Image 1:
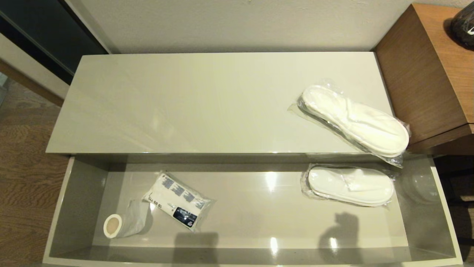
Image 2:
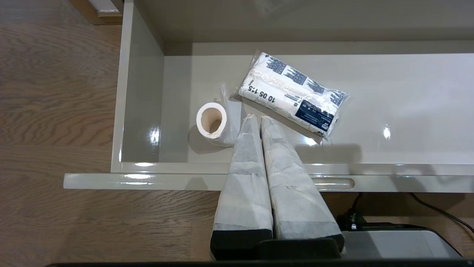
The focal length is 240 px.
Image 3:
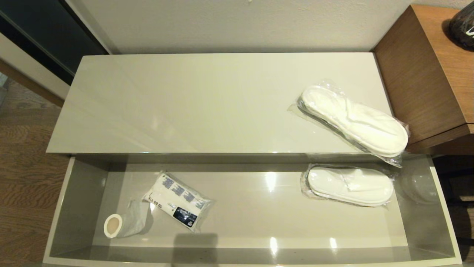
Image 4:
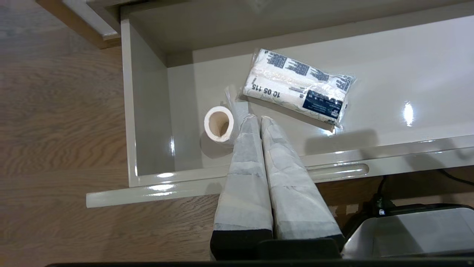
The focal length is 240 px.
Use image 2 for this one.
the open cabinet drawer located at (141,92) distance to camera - 40.7 cm
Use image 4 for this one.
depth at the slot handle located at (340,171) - 29.0 cm
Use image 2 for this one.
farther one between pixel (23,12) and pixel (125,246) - pixel (23,12)
